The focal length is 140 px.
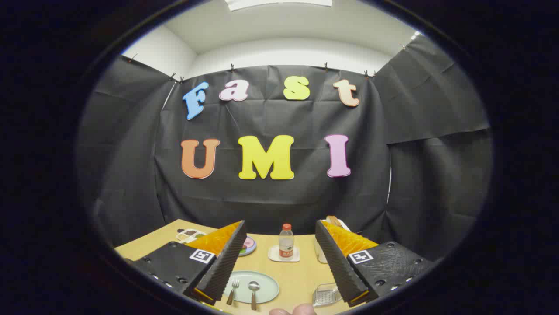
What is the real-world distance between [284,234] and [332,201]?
0.495 m

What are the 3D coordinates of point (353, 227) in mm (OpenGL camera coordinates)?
(494, -545, -792)

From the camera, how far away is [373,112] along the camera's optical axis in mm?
818

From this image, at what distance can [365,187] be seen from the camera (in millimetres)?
801

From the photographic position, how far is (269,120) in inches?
34.08

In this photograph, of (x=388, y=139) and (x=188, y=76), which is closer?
(x=388, y=139)

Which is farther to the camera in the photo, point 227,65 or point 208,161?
point 227,65

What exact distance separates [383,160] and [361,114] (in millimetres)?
399

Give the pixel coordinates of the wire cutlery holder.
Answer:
(326, 295)

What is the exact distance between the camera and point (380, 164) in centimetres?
79.1

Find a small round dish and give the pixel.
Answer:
(248, 246)

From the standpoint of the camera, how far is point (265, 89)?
0.887m

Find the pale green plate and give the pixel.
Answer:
(266, 284)

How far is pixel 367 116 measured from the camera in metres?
0.828

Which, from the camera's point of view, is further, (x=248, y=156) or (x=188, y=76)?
(x=188, y=76)

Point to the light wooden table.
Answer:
(297,275)

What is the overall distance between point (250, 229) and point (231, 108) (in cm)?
95.4

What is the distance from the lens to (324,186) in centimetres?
82.9

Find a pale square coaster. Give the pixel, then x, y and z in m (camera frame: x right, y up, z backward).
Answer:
[275,257], at (-0.036, -0.489, -0.471)

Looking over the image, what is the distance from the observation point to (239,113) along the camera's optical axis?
86.8 cm

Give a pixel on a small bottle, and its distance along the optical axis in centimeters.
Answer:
(286, 242), 43.5 centimeters

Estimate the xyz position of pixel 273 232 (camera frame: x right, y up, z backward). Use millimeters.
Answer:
(-66, -547, -807)

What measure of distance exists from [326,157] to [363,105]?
53.9cm
